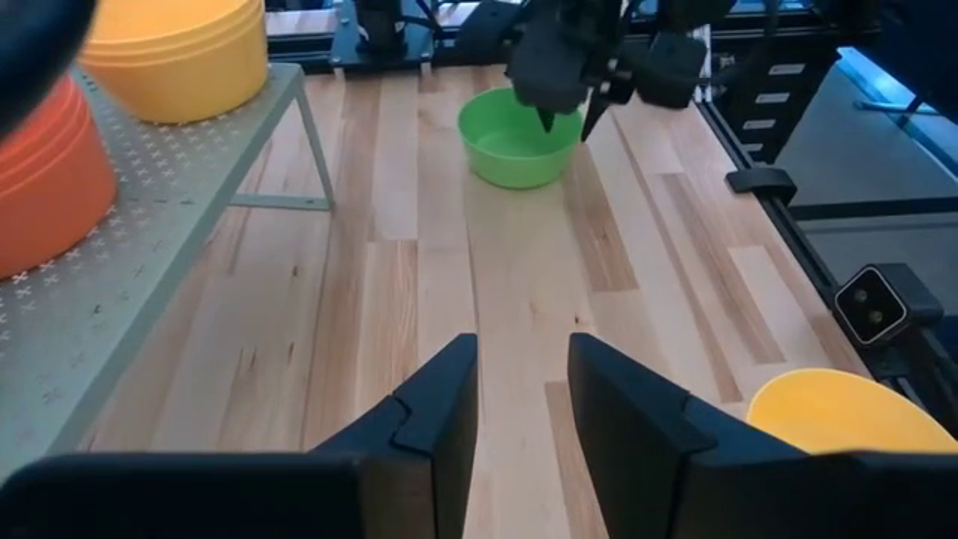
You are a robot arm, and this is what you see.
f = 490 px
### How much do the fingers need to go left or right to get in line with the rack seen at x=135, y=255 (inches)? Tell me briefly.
7.1 in to the left, roughly.

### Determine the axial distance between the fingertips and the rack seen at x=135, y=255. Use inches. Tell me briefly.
The rack seen at x=135, y=255: 5.0 in.

